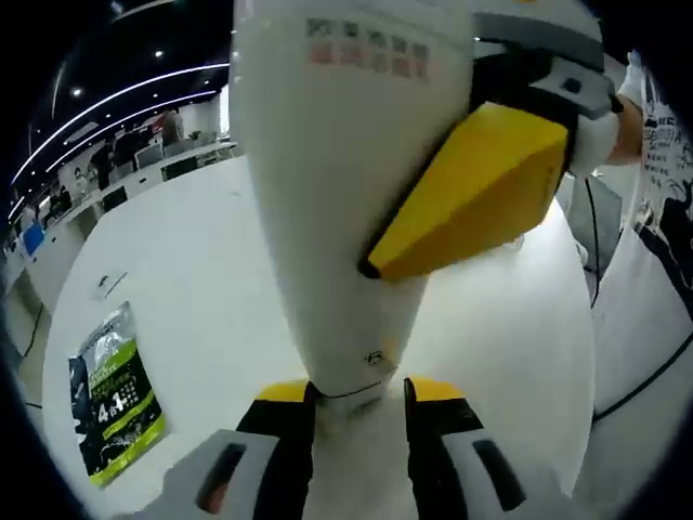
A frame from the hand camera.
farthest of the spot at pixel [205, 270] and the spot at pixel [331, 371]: The spot at pixel [205, 270]
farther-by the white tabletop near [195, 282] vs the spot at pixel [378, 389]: 77 millimetres
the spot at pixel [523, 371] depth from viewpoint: 122 millimetres
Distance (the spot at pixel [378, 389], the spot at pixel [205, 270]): 198 millimetres
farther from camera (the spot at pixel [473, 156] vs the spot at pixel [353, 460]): The spot at pixel [353, 460]
